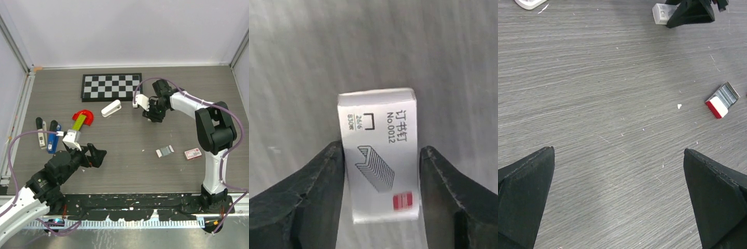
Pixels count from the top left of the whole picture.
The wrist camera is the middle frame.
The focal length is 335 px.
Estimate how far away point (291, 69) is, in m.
0.133
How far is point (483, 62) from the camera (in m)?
0.145
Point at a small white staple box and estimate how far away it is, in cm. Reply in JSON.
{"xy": [379, 153], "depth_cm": 14.0}
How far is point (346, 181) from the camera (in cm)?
15.5
